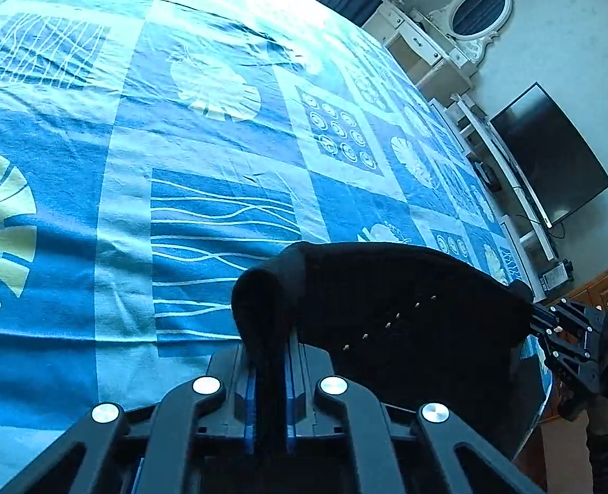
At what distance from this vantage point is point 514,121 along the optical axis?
5.740ft

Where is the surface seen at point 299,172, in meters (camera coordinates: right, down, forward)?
(-0.005, -0.087, 0.379)

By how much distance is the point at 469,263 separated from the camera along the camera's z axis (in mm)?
596

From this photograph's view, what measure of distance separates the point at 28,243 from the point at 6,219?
0.027m

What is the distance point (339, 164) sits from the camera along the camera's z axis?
453mm

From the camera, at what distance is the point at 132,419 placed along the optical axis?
6.6 cm

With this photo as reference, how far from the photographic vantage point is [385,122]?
2.254 feet

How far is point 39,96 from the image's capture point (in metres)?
0.203

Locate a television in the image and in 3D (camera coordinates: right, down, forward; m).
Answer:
(547, 158), at (1.520, -0.525, 1.556)

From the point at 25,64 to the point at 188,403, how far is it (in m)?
0.366

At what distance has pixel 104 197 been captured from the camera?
0.213 m

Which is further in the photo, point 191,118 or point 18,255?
point 191,118

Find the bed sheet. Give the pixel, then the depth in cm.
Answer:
[58, 152], 20.0 cm

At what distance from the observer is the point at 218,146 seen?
31.6 centimetres

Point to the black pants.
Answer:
(399, 316)

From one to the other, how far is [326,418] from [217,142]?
0.997ft

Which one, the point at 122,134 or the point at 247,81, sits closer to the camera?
the point at 122,134

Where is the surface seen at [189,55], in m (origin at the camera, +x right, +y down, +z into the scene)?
(-0.149, -0.261, 0.370)

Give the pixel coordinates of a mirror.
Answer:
(481, 11)

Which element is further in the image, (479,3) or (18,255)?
(479,3)

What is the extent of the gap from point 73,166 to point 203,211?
118mm
